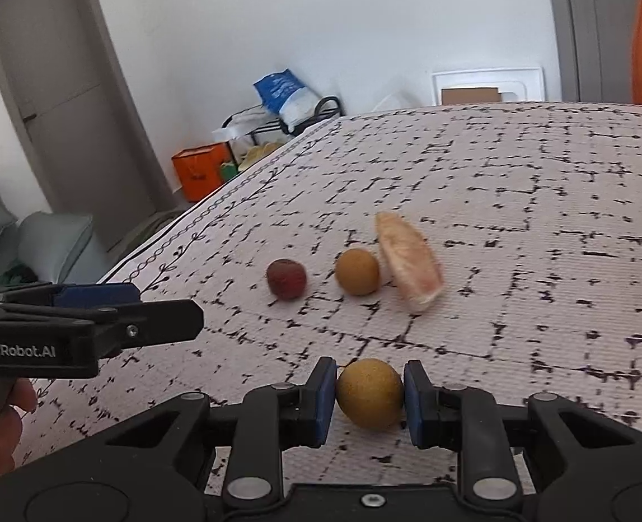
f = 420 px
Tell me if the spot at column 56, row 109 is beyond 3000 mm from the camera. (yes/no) No.
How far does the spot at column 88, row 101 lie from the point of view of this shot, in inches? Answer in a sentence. From where the picture was taken, the spot at column 88, row 101 is about 85.7 in away.
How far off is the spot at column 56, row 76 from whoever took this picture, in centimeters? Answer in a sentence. The spot at column 56, row 76 lies at roughly 196.4 cm from the camera.
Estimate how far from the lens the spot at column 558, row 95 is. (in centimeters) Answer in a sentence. In this image, the depth of the spot at column 558, row 95 is roughly 134.4 cm.
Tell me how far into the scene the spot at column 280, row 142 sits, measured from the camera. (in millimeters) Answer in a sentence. The spot at column 280, row 142 lies at roughly 1977 mm from the camera.
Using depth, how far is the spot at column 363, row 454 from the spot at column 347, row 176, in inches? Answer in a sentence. The real-world distance between the spot at column 363, row 454 and the spot at column 347, row 176 is approximately 10.5 in.
